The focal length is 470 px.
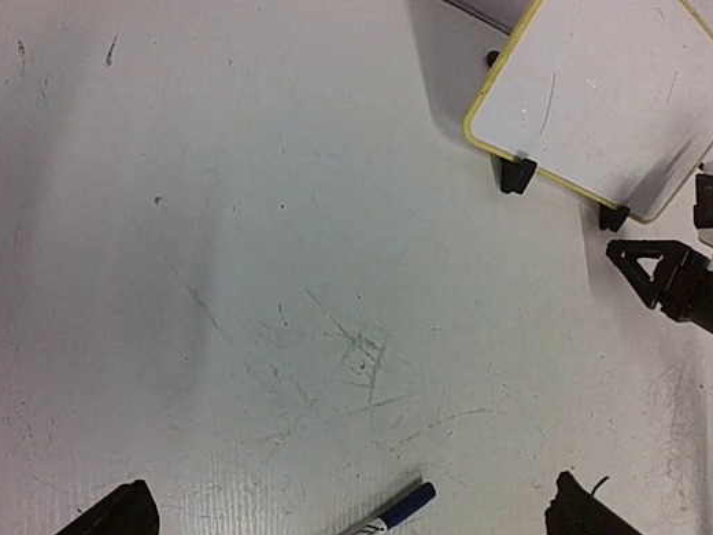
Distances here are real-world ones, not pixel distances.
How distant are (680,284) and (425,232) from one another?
24.5cm

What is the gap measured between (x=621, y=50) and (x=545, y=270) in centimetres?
20.6

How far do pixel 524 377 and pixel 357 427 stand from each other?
15.5 cm

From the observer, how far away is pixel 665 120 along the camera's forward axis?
0.369 meters

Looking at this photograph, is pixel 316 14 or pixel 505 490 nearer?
pixel 505 490

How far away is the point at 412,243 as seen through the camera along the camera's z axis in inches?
13.02

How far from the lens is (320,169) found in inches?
12.30

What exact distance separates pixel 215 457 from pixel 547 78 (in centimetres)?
35.1

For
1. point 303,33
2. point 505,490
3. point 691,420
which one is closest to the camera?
point 505,490

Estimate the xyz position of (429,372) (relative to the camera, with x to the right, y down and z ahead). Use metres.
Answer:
(0.050, 0.071, 0.311)

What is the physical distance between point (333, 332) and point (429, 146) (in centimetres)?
17.8

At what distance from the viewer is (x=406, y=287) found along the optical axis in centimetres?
31.9

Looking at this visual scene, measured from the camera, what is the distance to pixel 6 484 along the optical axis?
175mm

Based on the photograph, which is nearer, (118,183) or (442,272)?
(118,183)

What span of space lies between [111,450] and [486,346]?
0.264 meters

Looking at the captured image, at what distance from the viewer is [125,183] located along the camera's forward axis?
24.6 centimetres

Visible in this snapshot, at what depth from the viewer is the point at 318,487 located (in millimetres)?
255

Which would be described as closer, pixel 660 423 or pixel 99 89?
pixel 99 89

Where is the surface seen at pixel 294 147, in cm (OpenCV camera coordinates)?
(-4.2, -8.1, 30.7)

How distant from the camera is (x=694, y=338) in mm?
540

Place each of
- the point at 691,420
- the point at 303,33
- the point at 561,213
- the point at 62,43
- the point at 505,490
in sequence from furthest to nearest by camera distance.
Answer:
1. the point at 691,420
2. the point at 561,213
3. the point at 303,33
4. the point at 505,490
5. the point at 62,43

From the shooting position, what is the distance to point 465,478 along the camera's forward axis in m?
0.304

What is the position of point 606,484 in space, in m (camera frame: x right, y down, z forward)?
(0.246, 0.212, 0.379)
